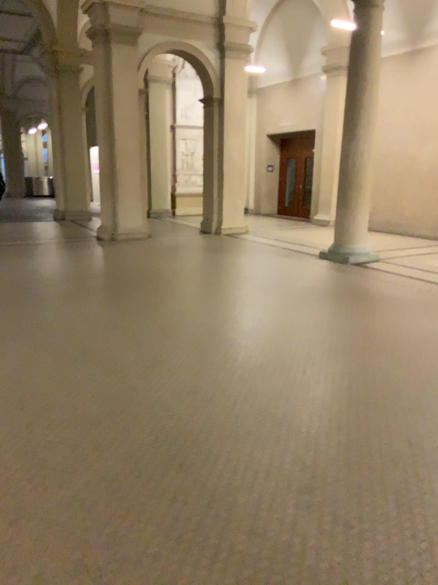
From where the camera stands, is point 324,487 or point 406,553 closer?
point 406,553

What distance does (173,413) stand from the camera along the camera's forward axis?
3.01 m

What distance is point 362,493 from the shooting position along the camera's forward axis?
229cm

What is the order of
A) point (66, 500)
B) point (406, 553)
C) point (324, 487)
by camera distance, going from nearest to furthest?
point (406, 553), point (66, 500), point (324, 487)

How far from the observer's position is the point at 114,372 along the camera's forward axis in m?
3.60

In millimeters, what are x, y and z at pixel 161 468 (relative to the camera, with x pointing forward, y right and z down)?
(2451, -287, 932)

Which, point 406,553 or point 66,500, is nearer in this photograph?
point 406,553

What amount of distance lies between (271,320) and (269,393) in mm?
1628

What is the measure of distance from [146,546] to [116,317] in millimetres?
3106

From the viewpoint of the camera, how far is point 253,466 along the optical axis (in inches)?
97.7

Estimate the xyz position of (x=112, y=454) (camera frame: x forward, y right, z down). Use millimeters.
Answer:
(2568, -570, 903)

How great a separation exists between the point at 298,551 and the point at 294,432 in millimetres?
916

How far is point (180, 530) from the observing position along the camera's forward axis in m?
2.04

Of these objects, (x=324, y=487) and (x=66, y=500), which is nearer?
(x=66, y=500)

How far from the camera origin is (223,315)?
498 cm

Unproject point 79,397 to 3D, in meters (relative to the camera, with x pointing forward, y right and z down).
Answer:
(3.20, -0.92, 0.74)

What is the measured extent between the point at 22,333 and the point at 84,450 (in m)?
2.14

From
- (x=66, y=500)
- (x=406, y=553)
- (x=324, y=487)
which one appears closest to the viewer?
(x=406, y=553)

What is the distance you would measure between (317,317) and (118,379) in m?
2.32

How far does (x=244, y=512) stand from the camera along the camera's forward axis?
7.05 feet

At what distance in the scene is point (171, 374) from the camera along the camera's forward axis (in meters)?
3.57

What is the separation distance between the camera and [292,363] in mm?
3812

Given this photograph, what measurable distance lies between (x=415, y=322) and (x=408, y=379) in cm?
150
